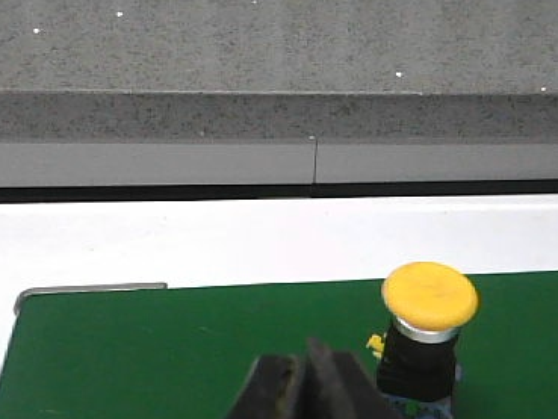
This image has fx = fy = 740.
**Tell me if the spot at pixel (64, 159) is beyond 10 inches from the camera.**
yes

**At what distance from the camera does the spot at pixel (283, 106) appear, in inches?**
Estimated at 22.0 inches.

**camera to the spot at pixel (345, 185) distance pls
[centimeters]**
Looks like 61.2 centimeters.

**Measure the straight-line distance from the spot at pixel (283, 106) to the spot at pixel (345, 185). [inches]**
It's about 3.7 inches.

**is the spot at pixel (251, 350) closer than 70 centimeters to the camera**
yes

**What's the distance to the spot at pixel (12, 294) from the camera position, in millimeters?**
I'd say 503 millimeters.

